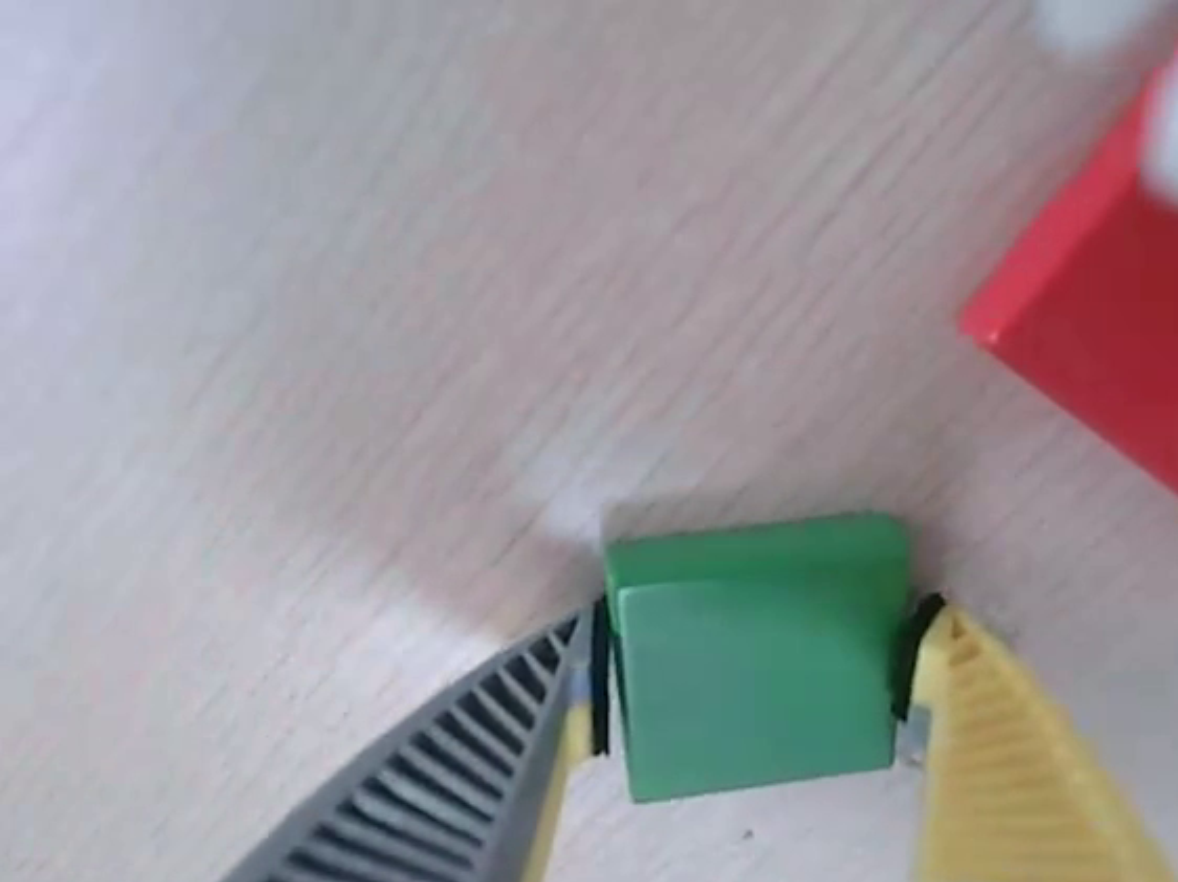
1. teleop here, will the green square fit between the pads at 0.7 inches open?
nope
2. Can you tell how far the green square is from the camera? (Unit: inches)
5
